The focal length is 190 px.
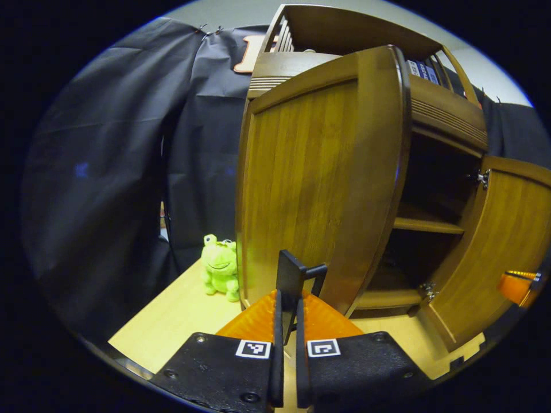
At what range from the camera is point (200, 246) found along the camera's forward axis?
75.6 centimetres

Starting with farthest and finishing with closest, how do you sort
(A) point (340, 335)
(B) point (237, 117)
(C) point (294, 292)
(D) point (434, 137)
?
(B) point (237, 117), (D) point (434, 137), (C) point (294, 292), (A) point (340, 335)

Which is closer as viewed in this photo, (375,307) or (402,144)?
(402,144)

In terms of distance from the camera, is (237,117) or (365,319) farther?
(237,117)

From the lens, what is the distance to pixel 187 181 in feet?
2.08

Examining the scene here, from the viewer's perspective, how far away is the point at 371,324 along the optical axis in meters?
0.39

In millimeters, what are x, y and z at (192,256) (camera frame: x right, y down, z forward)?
(-377, 254, 741)

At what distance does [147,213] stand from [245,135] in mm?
518

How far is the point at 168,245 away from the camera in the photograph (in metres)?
0.68

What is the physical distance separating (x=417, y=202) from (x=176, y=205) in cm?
87.3

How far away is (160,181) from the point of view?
0.57 meters

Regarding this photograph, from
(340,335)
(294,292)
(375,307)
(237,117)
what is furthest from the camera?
(237,117)

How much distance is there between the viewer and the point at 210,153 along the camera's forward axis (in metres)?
0.65

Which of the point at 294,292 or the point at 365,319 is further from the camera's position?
the point at 365,319

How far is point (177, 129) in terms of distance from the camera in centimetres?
55.3

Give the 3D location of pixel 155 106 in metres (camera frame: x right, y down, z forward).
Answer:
(-0.400, -0.366, 0.419)

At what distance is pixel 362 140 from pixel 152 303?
0.67 m

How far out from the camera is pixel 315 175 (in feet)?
0.48

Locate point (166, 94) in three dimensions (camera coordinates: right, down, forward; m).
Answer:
(-0.389, -0.434, 0.436)

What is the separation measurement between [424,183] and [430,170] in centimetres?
5.7

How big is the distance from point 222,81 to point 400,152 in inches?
31.67

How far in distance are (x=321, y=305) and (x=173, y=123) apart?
71.5 cm

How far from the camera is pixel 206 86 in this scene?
0.56m
